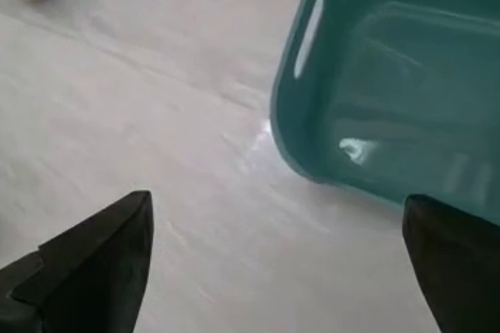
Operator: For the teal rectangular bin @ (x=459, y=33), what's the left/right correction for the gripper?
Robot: right 12.2cm
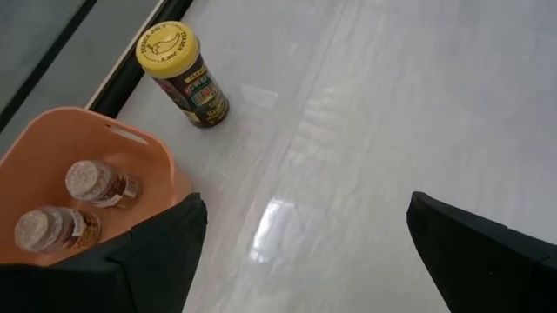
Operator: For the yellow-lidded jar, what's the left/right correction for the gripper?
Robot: left 9.2cm
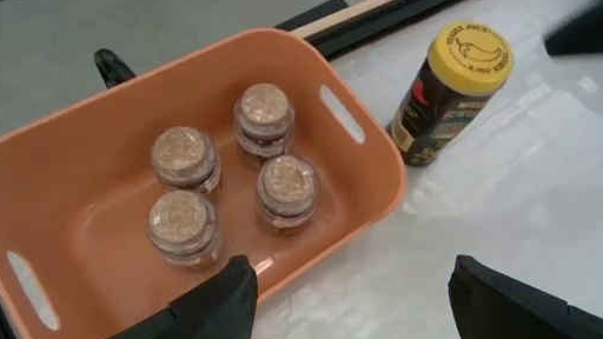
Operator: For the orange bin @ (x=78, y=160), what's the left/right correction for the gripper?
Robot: left 15.6cm
